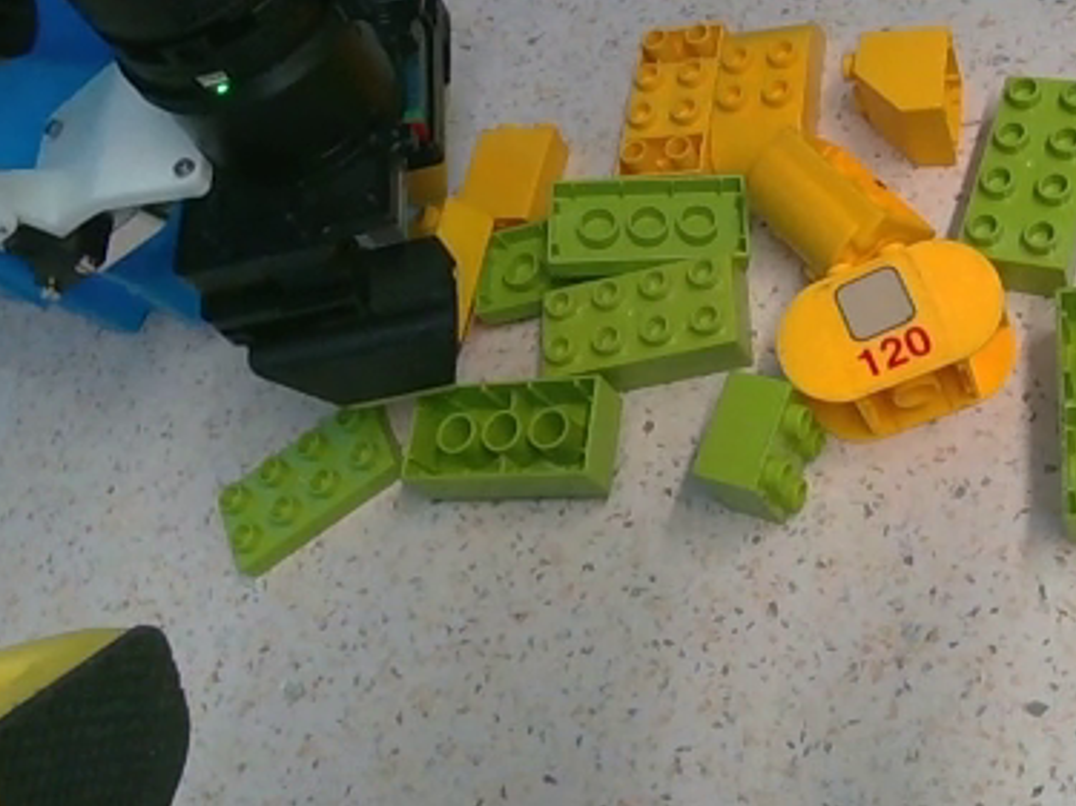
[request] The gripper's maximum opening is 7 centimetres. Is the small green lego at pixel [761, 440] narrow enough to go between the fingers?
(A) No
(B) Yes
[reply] (B)
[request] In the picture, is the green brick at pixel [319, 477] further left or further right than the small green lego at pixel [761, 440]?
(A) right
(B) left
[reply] (B)
